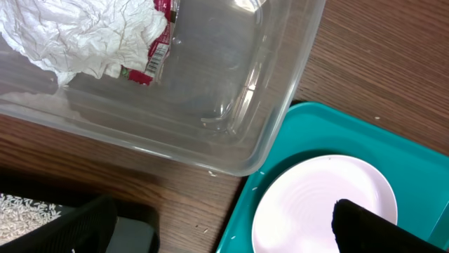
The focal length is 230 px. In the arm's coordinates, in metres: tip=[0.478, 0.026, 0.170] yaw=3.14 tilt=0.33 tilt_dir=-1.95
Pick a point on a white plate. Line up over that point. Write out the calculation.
White plate: at (316, 204)
Going straight down, the gripper lands at: (211, 157)
Gap right in the picture ≈ 0.141 m
Gap up in the picture ≈ -0.095 m
Picture right, in the arm's axes = (cos(yaw), sin(yaw)) = (cos(3.14), sin(3.14)) = (-1.000, 0.002)
Picture up, in the arm's axes = (-sin(yaw), cos(yaw)) = (-0.002, -1.000)
Move = gap right × picture right + gap up × picture up = 0.141 × (-1.000, 0.002) + (-0.095) × (-0.002, -1.000) = (-0.141, 0.095) m
Goal = tip + move = (0.478, 0.026) + (-0.141, 0.095) = (0.337, 0.121) m
Length of the move = √((-0.141)² + 0.095²) = 0.170 m
Lined up already (within 0.02 m)? 0.170 ≥ 0.02, so no
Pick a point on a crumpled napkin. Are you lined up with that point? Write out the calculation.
Crumpled napkin: at (78, 35)
Going straight down, the gripper lands at: (211, 157)
Gap right in the picture ≈ -0.110 m
Gap up in the picture ≈ 0.095 m
Picture right, in the arm's axes = (cos(yaw), sin(yaw)) = (cos(3.14), sin(3.14)) = (-1.000, 0.002)
Picture up, in the arm's axes = (-sin(yaw), cos(yaw)) = (-0.002, -1.000)
Move = gap right × picture right + gap up × picture up = -0.110 × (-1.000, 0.002) + 0.095 × (-0.002, -1.000) = (0.110, -0.095) m
Goal = tip + move = (0.478, 0.026) + (0.110, -0.095) = (0.588, -0.069) m
Length of the move = √(0.110² + (-0.095)²) = 0.145 m
Lined up (within 0.02 m)? 0.145 ≥ 0.02, so no
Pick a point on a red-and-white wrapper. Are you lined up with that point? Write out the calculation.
Red-and-white wrapper: at (158, 49)
Going straight down, the gripper lands at: (211, 157)
Gap right in the picture ≈ -0.045 m
Gap up in the picture ≈ 0.086 m
Picture right, in the arm's axes = (cos(yaw), sin(yaw)) = (cos(3.14), sin(3.14)) = (-1.000, 0.002)
Picture up, in the arm's axes = (-sin(yaw), cos(yaw)) = (-0.002, -1.000)
Move = gap right × picture right + gap up × picture up = -0.045 × (-1.000, 0.002) + 0.086 × (-0.002, -1.000) = (0.045, -0.086) m
Goal = tip + move = (0.478, 0.026) + (0.045, -0.086) = (0.523, -0.060) m
Length of the move = √(0.045² + (-0.086)²) = 0.097 m
Lined up (within 0.02 m)? 0.097 ≥ 0.02, so no
